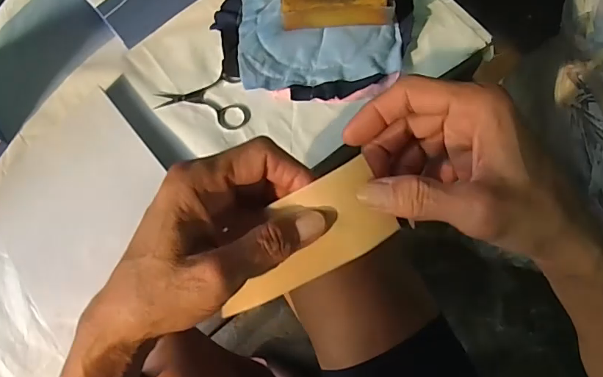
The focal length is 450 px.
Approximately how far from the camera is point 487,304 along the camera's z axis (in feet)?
3.365

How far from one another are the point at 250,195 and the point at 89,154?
198 mm

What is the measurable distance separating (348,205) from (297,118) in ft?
0.496

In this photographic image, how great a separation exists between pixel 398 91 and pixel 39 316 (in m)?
0.333

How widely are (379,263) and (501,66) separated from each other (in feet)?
3.452

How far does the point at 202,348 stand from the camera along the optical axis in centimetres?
66.6

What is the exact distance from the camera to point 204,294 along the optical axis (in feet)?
0.664

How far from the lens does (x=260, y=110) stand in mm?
368

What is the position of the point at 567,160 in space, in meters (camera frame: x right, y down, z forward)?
(0.495, -0.078, 0.742)

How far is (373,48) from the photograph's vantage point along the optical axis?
1.215 ft

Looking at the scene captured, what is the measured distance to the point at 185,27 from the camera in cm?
40.1

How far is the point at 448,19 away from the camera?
38.5 cm

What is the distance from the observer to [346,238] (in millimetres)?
236

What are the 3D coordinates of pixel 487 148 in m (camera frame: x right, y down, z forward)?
(0.091, -0.023, 0.210)

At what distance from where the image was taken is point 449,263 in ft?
3.368

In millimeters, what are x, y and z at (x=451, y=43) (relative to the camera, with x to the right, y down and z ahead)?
(133, -137, 378)
